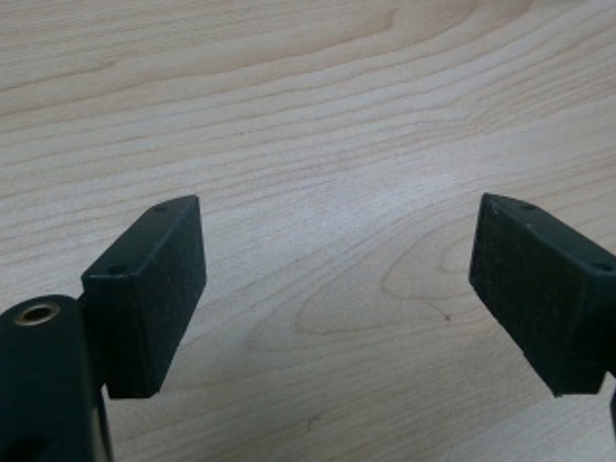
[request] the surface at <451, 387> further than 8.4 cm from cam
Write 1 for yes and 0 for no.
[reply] 1
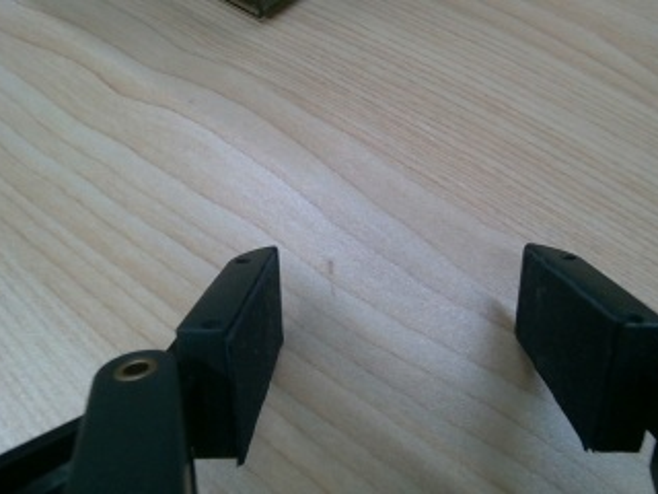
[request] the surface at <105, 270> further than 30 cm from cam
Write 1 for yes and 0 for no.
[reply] 0
